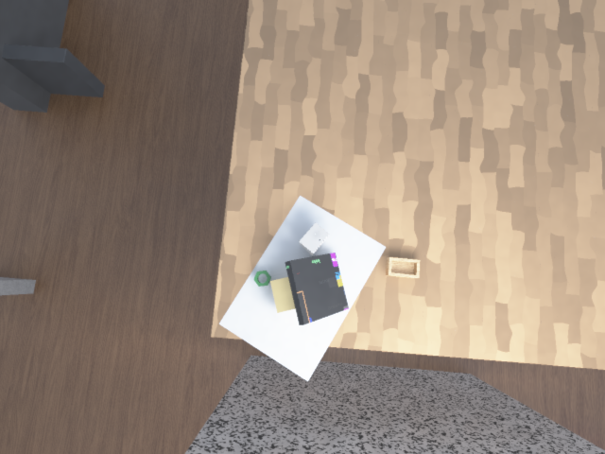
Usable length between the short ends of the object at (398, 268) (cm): 6.4 cm
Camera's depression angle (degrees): 82°
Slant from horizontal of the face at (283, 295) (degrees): 0°
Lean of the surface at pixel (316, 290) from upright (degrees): 48°
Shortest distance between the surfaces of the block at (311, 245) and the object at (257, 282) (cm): 11.0 cm
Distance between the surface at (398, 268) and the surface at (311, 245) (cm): 24.4 cm
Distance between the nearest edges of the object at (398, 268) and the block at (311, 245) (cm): 16.4 cm
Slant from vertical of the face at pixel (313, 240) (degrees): 87°
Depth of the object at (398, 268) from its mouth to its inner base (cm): 2.5 cm
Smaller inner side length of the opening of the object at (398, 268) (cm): 3.2 cm
